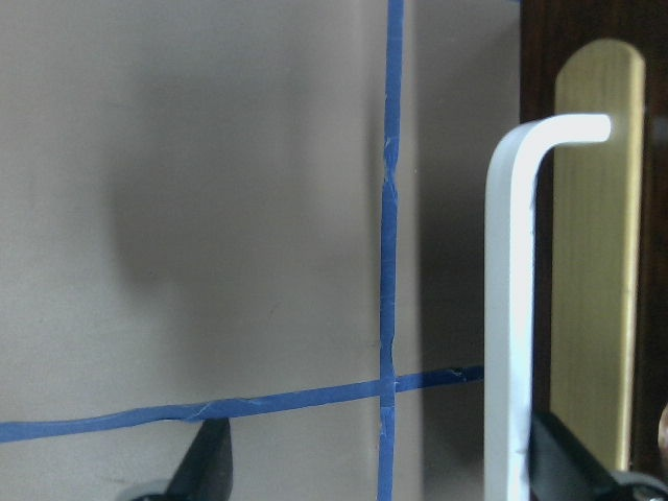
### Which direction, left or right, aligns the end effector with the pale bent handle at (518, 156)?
right

